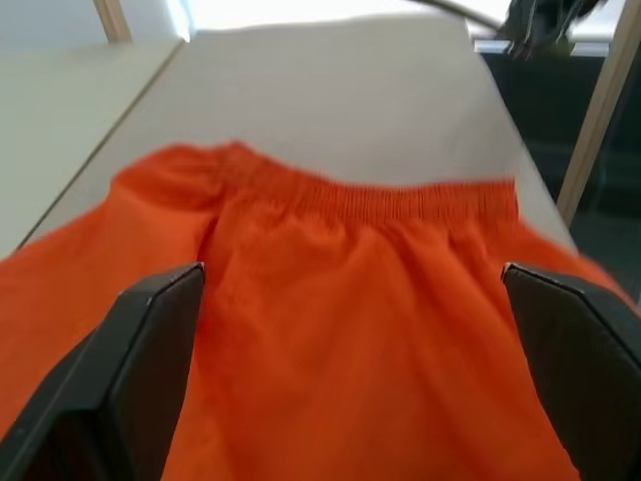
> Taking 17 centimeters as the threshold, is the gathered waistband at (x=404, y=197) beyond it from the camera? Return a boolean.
true
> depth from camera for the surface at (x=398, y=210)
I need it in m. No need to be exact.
0.27 meters
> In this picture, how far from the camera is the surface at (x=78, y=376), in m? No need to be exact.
0.06 meters
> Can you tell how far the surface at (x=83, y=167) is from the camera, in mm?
401 millimeters
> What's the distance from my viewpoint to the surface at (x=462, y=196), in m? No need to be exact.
0.27 meters
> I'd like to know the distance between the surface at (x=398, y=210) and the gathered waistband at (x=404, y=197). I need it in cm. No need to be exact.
1 centimeter
